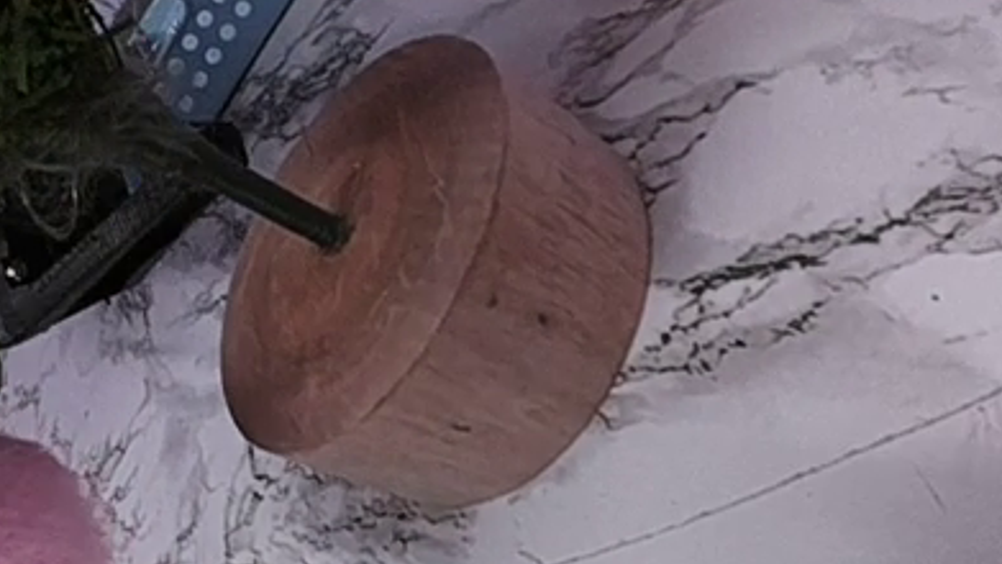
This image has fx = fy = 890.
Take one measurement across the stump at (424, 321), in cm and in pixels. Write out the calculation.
Real size: about 9.2 cm
Edges: (351, 480), (531, 95)
Apparent size = sqrt((531 - 351)^2 + (480 - 95)^2) = 425 px
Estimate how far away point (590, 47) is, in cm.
24.7
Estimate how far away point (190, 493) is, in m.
0.322
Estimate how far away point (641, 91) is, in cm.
22.4
